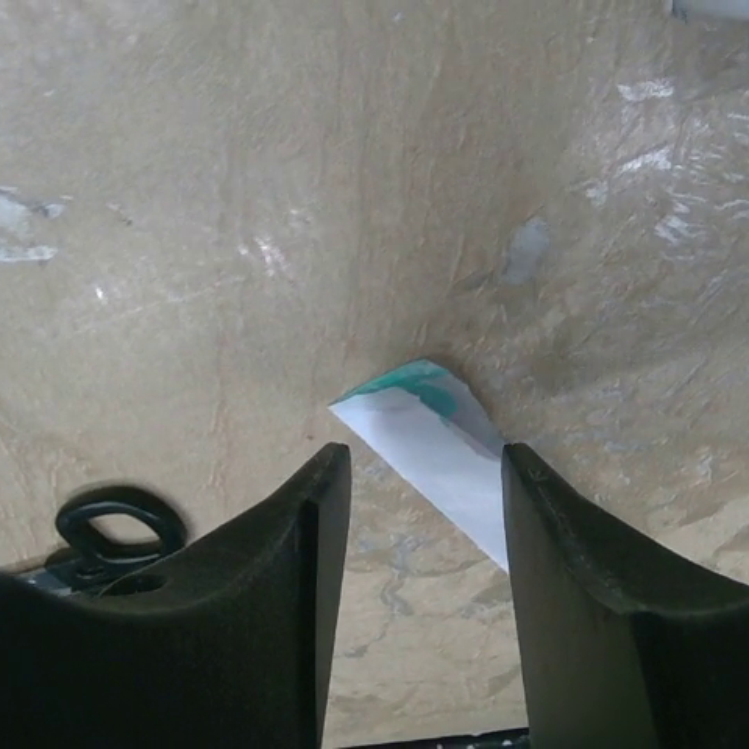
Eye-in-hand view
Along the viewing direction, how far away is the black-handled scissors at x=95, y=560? 196 mm
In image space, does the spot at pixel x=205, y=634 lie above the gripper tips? no
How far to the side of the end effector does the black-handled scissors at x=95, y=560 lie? left 96 mm
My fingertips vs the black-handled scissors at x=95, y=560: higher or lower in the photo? higher
